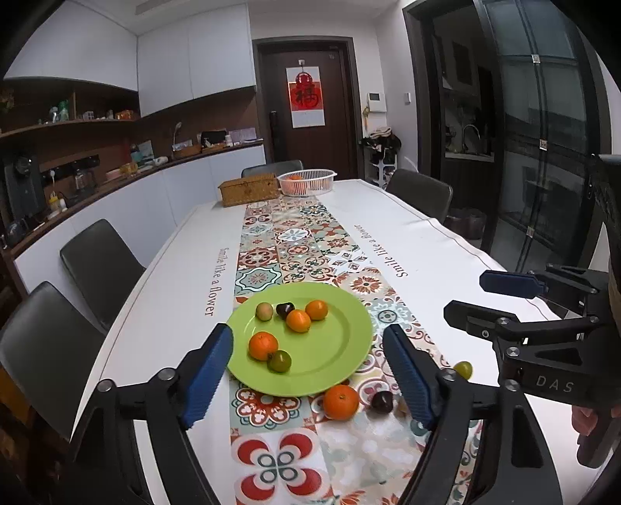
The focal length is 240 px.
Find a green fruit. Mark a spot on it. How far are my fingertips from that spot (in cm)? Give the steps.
Where the fingertips would meet: at (307, 326), depth ≈ 13.1 cm
Green fruit: at (280, 360), depth ≈ 27.8 cm
Forward = object depth - fingertip depth = 27.8 - 13.1 = 14.7 cm
Right of the fingertips ≈ -3.4 cm
Down from the fingertips ≈ 8.5 cm
Total distance = √(forward² + right² + down²) = √(14.7² + (-3.4)² + 8.5²) = 17.3 cm
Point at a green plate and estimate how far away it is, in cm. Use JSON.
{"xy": [334, 350], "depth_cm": 30.8}
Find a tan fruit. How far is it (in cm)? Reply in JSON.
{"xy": [264, 311], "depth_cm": 36.2}
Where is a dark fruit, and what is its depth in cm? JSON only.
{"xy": [284, 309], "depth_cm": 36.3}
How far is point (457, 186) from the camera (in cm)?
188.0
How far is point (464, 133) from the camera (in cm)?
208.0
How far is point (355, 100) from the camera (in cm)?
189.8
